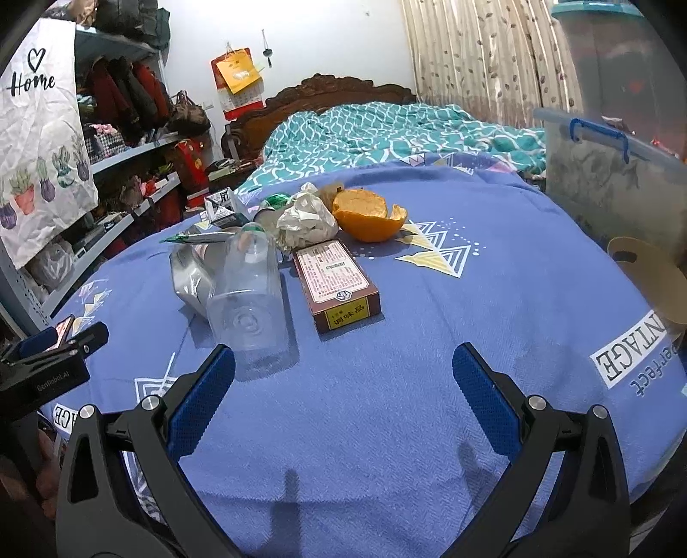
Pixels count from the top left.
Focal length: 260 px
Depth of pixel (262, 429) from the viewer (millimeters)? 159
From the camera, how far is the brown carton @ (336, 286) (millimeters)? 239
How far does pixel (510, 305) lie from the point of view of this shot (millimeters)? 209
